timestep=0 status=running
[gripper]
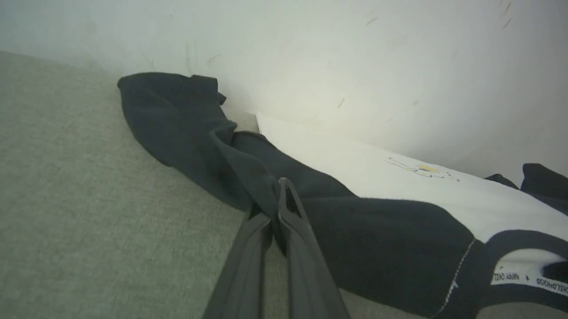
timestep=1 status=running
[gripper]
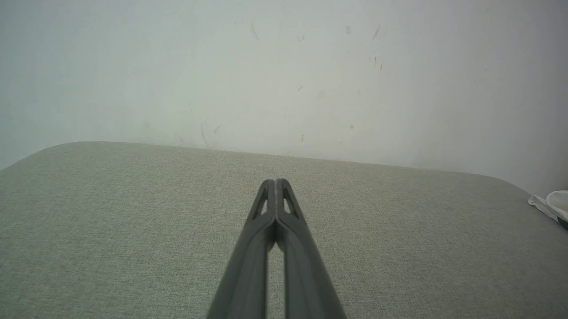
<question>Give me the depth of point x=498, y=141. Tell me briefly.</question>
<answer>Maybe 625mm.</answer>
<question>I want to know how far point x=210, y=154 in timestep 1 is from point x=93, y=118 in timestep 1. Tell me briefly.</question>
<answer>Close to 370mm.</answer>
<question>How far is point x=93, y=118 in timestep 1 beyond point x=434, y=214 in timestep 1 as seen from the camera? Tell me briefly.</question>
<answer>Close to 214mm.</answer>
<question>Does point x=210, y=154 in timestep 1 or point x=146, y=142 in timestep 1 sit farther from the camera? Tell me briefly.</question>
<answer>Point x=146, y=142 in timestep 1, I'd say.</answer>
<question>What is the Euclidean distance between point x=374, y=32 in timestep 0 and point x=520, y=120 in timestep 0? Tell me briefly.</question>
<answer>approx 367mm</answer>
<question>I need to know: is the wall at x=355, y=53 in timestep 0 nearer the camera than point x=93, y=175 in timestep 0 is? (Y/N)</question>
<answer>N</answer>
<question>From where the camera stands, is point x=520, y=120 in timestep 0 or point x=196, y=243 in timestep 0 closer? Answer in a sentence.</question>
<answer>I'd say point x=196, y=243 in timestep 0.</answer>
